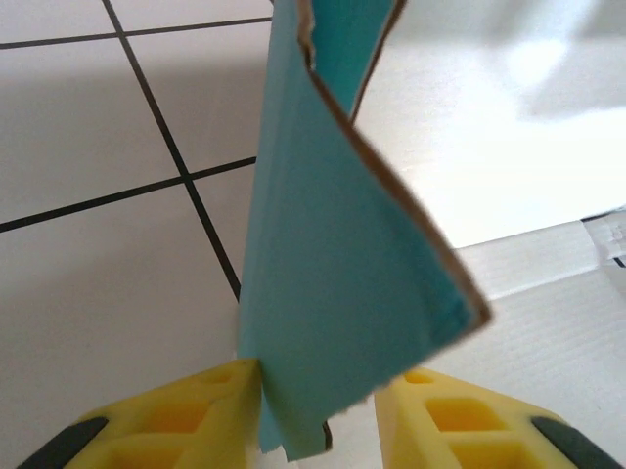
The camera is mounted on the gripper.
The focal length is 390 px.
Depth order question: does pixel 76,240 come after pixel 558,319 going away from the camera?
No.

Depth order question: does pixel 218,419 come after pixel 112,282 going away from the camera?
No.

Depth order question: does pixel 488,245 come after pixel 172,200 going away from the camera?
Yes.

Kindly provide the distance between pixel 218,419 and pixel 112,282. [cm]
About 10.4 centimetres.

How far does pixel 47,53 lie from the point of view of this shot (cm)?
About 19.1 centimetres.

